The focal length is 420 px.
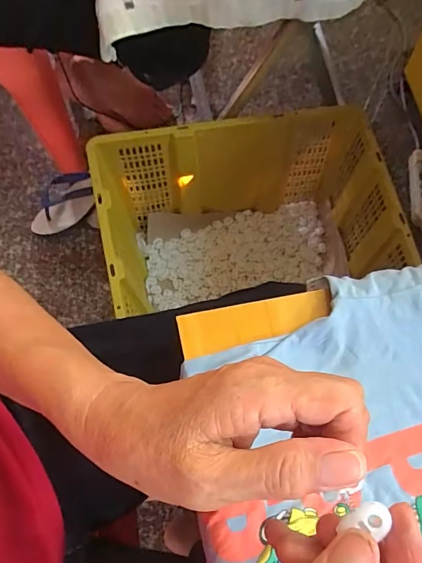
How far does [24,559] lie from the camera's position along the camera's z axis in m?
0.29

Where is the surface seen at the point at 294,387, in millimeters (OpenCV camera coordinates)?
(34, 43, 161)

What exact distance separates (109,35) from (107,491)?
483 millimetres

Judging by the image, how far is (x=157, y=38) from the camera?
1.821ft

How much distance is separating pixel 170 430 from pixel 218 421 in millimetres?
22

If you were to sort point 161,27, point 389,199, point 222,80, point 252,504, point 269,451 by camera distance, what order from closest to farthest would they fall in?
point 269,451 < point 252,504 < point 161,27 < point 389,199 < point 222,80

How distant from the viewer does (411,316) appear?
0.982 ft

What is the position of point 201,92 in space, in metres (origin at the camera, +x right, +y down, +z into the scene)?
(-0.014, -0.426, 1.089)

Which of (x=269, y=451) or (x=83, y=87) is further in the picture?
(x=83, y=87)

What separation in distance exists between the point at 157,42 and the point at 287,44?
0.59 metres

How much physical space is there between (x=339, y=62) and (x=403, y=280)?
99.7cm

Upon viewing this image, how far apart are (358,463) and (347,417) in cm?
1.8

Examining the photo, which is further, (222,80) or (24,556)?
(222,80)

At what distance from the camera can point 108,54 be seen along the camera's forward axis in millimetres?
563

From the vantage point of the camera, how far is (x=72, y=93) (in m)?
0.99

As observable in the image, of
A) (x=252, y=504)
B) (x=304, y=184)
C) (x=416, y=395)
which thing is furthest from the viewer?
(x=304, y=184)

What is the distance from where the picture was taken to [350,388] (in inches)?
6.28

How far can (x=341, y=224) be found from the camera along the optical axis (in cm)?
84.5

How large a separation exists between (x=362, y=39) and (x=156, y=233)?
0.78m

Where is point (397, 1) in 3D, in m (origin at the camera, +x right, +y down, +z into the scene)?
(0.514, -0.738, 1.245)

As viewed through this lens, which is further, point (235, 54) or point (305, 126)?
point (235, 54)

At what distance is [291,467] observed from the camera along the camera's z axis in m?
0.15

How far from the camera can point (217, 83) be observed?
1.15 m
